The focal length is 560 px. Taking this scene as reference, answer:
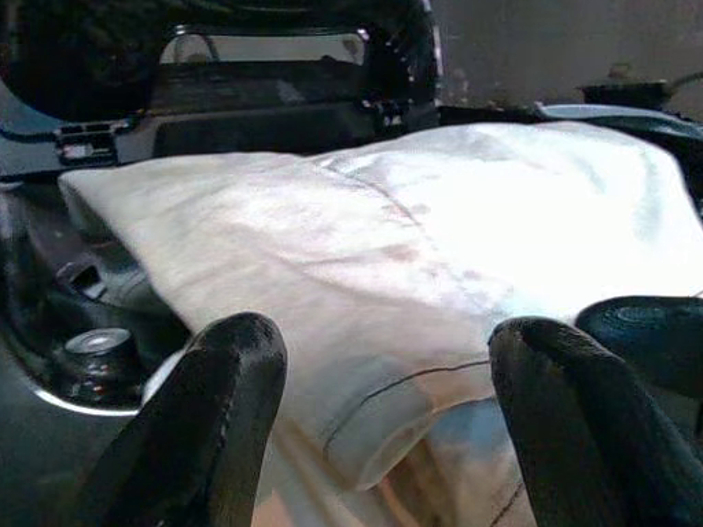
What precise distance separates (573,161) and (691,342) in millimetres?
147

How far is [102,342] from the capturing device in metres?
0.201

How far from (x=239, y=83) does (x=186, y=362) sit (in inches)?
18.63

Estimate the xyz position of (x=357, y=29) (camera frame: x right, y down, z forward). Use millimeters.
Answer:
(5, -214, 519)

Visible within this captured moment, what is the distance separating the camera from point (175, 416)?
0.068 metres

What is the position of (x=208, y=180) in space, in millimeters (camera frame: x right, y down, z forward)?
(-66, -38, 257)

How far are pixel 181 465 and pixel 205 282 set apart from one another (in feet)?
0.465

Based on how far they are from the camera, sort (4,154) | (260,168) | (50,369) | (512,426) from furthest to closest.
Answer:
1. (4,154)
2. (260,168)
3. (50,369)
4. (512,426)

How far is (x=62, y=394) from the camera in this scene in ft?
0.615

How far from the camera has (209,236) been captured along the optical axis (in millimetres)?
218

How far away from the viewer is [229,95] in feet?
1.651

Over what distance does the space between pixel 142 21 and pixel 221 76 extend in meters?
0.093

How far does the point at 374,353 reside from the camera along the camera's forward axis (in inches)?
5.34

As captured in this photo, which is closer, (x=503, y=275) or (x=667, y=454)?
(x=667, y=454)

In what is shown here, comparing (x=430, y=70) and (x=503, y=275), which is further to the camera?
(x=430, y=70)

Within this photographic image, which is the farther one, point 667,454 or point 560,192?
point 560,192

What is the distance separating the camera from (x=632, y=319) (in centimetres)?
15.7

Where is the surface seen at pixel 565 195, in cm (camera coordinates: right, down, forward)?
(9.6, -3.1, 25.5)

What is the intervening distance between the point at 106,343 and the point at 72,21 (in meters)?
0.308

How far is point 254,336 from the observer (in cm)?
9.1

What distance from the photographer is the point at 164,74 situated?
1.548 ft

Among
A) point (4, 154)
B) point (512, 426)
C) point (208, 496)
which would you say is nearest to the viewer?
point (208, 496)

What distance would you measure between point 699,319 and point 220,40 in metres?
0.460
